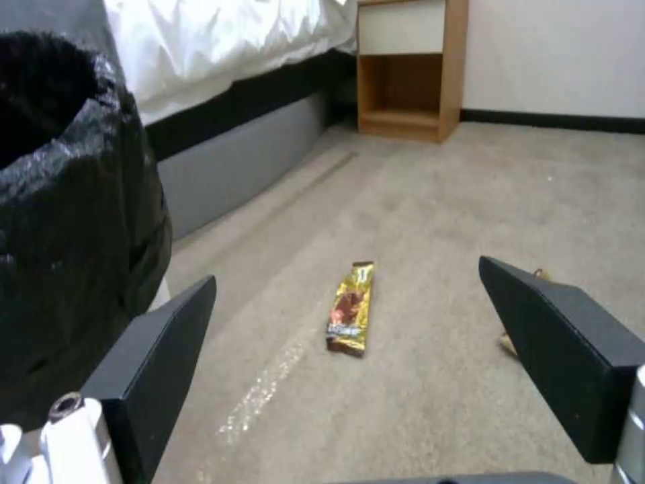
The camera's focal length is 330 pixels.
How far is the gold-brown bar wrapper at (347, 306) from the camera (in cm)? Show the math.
Real span ≈ 6.9 cm
Edges: (333, 305), (369, 309)
Span in pixels = √((369 − 333)² + (309 − 305)²) = 36 px
Distance from the camera = focal length × real span / span in pixels = 330 × 6.9 / 36 = 63.2 cm
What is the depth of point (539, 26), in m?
1.33
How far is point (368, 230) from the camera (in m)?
0.91
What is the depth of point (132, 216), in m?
0.33
